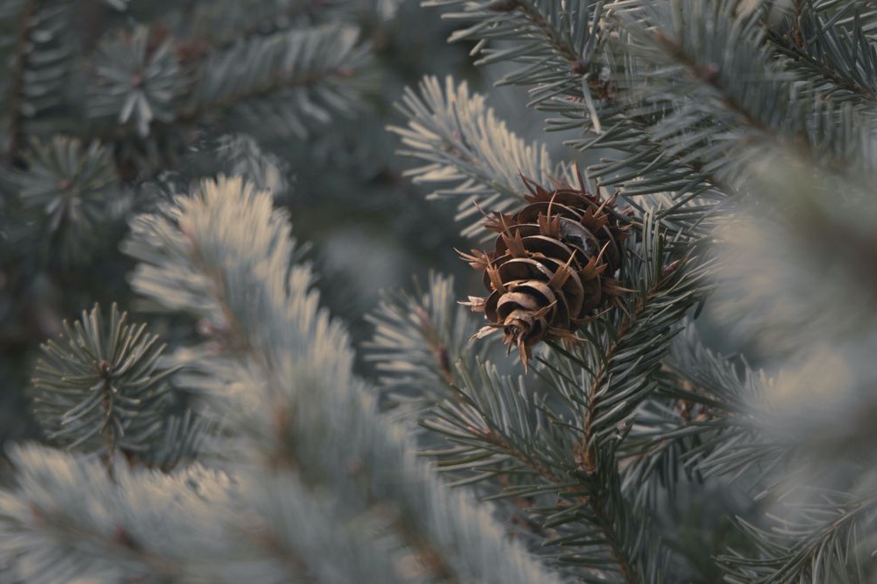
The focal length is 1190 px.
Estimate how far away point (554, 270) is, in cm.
33.7
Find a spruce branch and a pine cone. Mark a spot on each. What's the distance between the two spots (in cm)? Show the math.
Spruce branch: pixel (282, 81), depth ≈ 52.8 cm
Pine cone: pixel (548, 266), depth ≈ 33.8 cm
Offset across the image ≈ 14.5 cm
Depth offset = 52.8 − 33.8 = 19.0 cm
Straight-line distance = √(offset across the image² + depth offset²) = √(14.5² + 19.0²) = 23.9 cm
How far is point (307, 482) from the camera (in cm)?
25.9
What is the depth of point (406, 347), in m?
0.399
